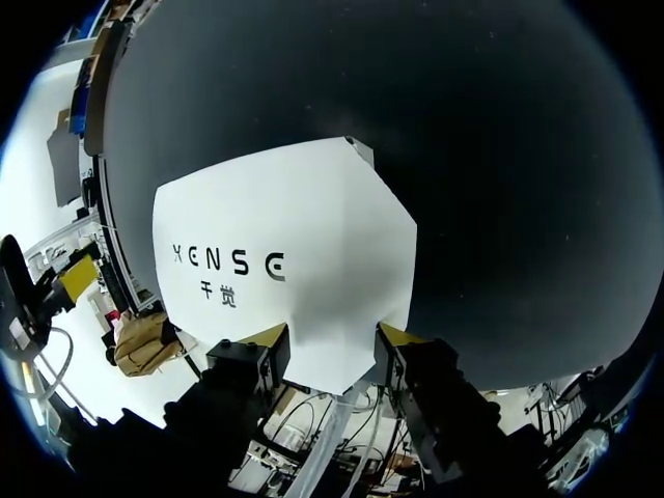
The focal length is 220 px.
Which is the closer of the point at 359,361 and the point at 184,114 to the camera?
the point at 359,361

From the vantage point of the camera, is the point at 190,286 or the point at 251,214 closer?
the point at 251,214

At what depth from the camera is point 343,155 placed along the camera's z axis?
0.314ft

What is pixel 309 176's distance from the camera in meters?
0.102

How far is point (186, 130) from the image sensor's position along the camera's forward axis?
16.7 centimetres

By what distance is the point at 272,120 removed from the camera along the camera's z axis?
5.27 inches

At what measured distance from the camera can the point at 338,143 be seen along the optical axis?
95 mm

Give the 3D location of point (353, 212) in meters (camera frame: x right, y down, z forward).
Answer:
(0.009, -0.018, 0.102)

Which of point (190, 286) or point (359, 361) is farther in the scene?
point (190, 286)

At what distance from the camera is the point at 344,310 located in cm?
11.3

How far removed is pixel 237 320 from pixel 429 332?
142mm

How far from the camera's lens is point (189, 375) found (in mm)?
2685

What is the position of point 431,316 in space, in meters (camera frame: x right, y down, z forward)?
(0.071, 0.050, 0.144)

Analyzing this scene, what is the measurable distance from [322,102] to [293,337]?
14.7cm

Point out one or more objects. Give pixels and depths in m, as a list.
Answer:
- white box (292, 238): 0.111 m

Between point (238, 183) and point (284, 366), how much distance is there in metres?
0.105

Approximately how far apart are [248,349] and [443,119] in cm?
15.1

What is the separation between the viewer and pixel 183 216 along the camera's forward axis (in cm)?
14.3
